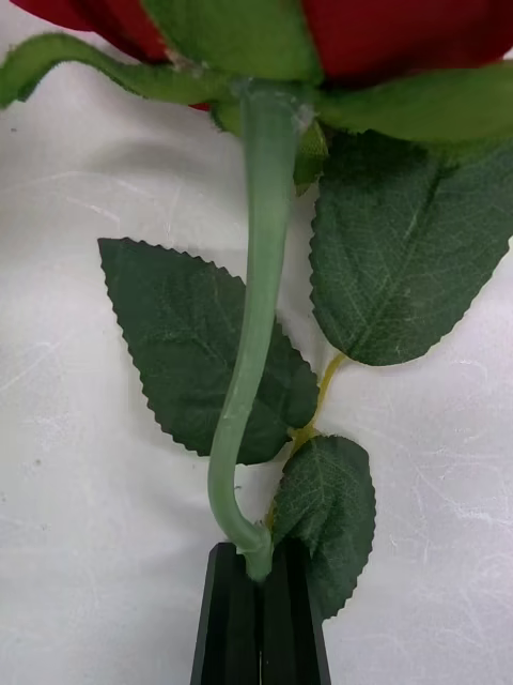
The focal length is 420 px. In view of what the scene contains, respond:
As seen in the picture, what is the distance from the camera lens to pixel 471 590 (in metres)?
0.118

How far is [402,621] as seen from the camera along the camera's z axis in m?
0.119
